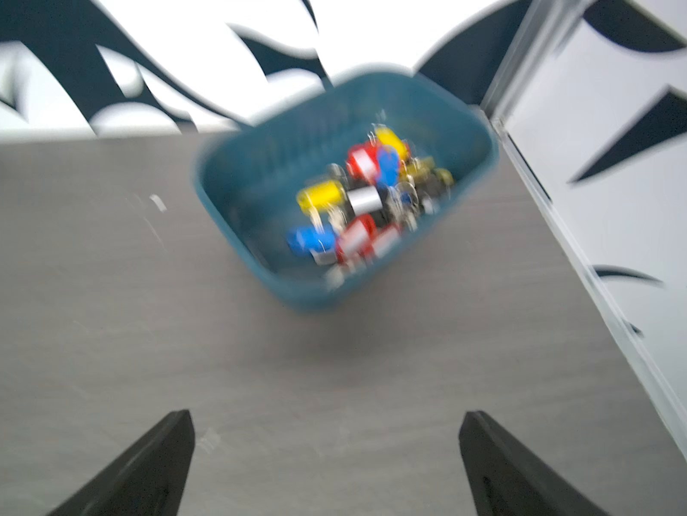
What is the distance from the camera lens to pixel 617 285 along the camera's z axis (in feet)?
0.985

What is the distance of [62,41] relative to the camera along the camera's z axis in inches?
10.96

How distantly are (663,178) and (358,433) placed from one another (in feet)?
1.104

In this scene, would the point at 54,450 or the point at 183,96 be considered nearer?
the point at 54,450

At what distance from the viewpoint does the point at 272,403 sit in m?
0.207

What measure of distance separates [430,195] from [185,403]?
0.903 ft

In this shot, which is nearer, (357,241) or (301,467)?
(301,467)

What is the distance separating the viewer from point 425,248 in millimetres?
281

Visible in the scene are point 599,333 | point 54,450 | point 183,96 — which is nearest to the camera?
point 54,450

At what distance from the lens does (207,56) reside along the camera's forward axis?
1.025 feet

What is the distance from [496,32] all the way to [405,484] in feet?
1.466

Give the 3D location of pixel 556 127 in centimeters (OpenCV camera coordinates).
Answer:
(25.6, -14.6, 35.5)

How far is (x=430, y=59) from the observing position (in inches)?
14.09

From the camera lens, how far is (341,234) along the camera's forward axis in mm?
274

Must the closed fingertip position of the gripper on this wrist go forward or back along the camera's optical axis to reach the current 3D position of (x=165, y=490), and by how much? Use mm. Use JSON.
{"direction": "back", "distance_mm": 21}

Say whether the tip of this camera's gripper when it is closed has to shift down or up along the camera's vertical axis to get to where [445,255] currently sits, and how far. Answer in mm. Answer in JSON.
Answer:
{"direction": "up", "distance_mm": 53}

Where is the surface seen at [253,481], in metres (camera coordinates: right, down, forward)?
(-0.059, 0.136, 0.186)

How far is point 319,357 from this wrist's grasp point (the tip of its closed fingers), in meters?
0.133

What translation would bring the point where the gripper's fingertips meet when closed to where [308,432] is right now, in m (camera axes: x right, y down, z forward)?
(-0.023, 0.063, 0.106)

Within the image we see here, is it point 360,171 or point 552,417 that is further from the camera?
point 360,171

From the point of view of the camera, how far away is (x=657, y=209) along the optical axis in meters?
0.273

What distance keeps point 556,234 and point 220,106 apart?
0.404 meters

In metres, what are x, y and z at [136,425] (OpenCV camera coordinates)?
(-0.143, 0.108, 0.195)

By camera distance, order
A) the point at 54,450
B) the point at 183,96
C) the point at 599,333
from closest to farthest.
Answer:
the point at 54,450 < the point at 599,333 < the point at 183,96

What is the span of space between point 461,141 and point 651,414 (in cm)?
25.9

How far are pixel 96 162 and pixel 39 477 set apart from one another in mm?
282

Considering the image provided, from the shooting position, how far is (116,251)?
25.8 cm
